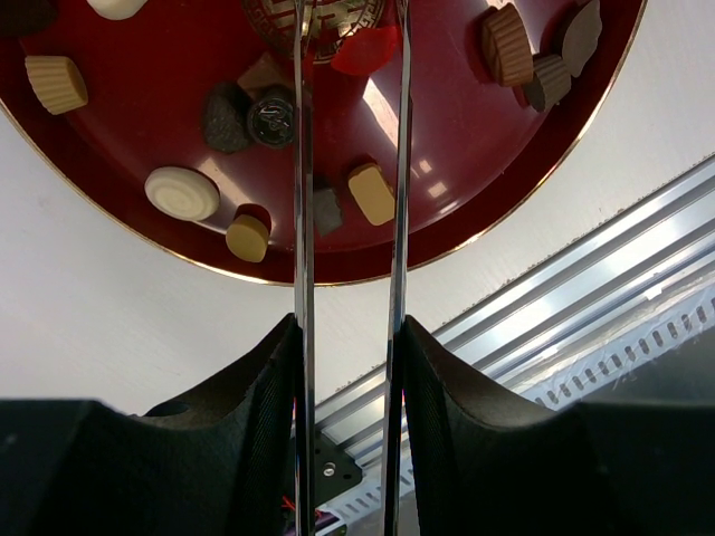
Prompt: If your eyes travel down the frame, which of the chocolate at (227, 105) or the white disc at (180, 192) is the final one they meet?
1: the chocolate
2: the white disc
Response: 2

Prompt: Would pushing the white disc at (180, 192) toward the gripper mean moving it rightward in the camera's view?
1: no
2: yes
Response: 2

